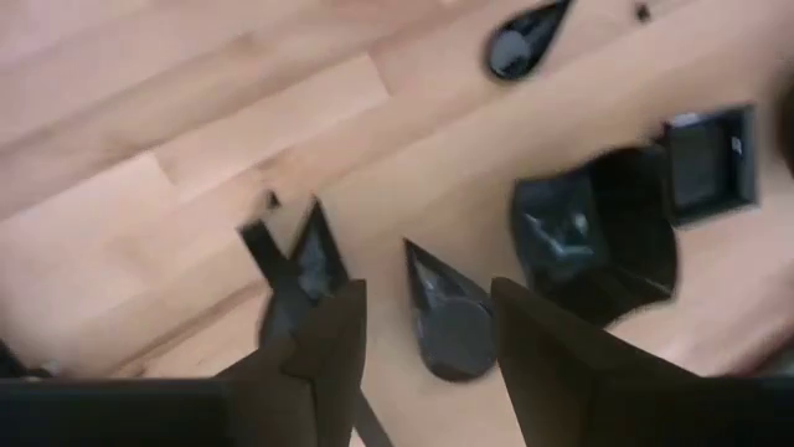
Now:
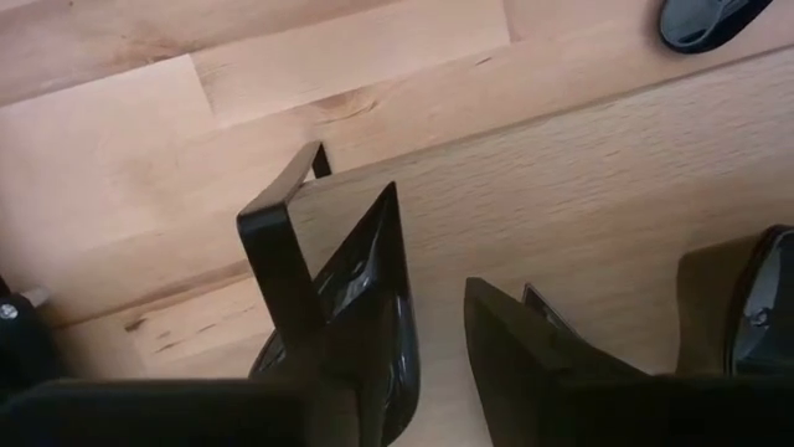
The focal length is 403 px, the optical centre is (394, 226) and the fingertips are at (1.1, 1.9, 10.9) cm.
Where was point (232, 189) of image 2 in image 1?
[201, 247]
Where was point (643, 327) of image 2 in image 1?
[494, 255]
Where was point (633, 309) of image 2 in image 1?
[487, 244]
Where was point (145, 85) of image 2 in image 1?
[118, 180]
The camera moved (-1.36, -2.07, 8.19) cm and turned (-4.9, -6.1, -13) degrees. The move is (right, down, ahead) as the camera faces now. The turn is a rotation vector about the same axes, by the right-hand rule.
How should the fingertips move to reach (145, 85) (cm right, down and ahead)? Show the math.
Match in image 1: (118, 180)
Lens distortion: small
With the camera's turn undone = (118, 180) rotated by (4.9, 6.1, 13) degrees = (192, 95)
Disparity in x = 192 - 145 = 47 px
Pixels from centre = 192 - 394 = -202 px
Depth = (focal length * move right - pixels from centre * move ahead) / disparity = (403 * (-1.36) - (-202) * 8.19) / 47 = (-548.08 - (-1654.38)) / 47 = 1106.3 / 47 = 23.5 cm
Right of the camera ≈ -14.7 cm
Down from the camera ≈ -8.3 cm
From the fingertips = (right, down, depth) - fingertips = (-14.7, -8.3, 23.5) - (1.1, 1.9, 10.9) = (-15.8, -10.2, 12.6) cm
Between the fingers? no
